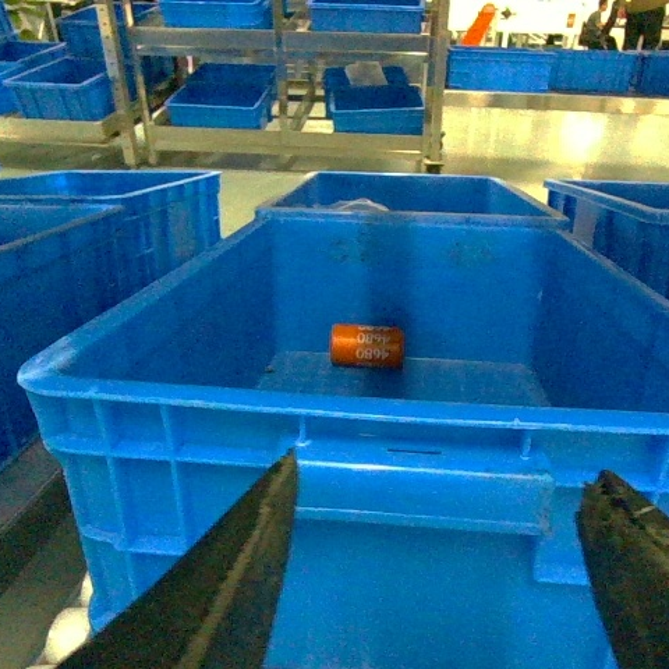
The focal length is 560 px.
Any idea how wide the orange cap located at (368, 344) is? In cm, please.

4.7 cm

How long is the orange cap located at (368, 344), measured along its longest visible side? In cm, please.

8.0 cm

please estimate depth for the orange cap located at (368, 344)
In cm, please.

60.2 cm

